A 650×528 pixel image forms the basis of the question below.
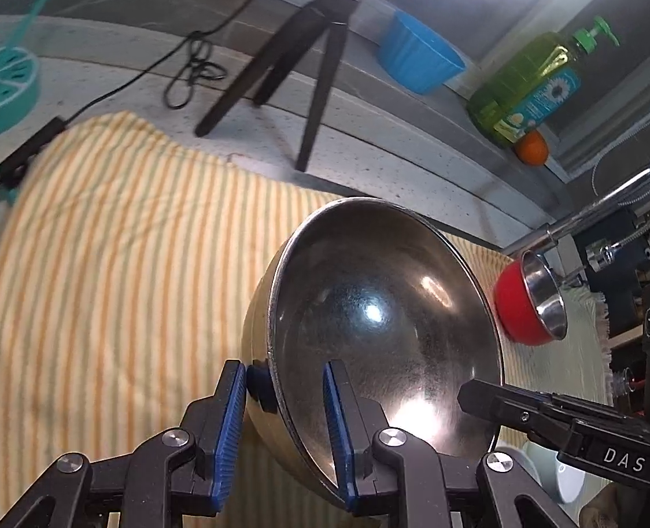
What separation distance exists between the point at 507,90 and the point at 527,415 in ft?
1.498

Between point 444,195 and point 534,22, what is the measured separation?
331mm

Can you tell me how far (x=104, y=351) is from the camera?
0.161 m

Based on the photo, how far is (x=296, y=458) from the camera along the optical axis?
0.098m

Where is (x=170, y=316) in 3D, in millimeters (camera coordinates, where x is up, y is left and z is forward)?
(-30, 89, 191)

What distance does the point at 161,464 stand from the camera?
0.063 m

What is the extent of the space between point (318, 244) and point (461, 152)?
0.407 meters

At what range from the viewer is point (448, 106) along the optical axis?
1.483 feet

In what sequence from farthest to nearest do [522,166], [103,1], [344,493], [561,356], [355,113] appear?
1. [522,166]
2. [561,356]
3. [355,113]
4. [103,1]
5. [344,493]

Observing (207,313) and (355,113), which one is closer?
(207,313)

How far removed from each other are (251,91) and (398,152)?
0.693ft

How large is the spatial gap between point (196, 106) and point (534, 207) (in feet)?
1.977

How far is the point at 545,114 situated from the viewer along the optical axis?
422 mm

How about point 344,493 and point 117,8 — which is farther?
point 117,8

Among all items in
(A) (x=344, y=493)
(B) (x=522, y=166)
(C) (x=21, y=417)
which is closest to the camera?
(A) (x=344, y=493)

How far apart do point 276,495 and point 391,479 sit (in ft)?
0.478

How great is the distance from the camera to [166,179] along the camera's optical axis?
0.231 meters

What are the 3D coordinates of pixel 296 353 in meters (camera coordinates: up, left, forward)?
(-0.039, 0.012, 0.152)

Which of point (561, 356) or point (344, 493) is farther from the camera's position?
point (561, 356)

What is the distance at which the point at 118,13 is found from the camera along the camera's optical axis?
0.806 feet

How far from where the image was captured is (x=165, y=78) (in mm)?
317

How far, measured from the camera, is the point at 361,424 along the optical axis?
8.4 cm

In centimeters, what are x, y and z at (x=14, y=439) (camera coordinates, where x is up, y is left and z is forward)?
(-9.0, 15.7, 11.2)
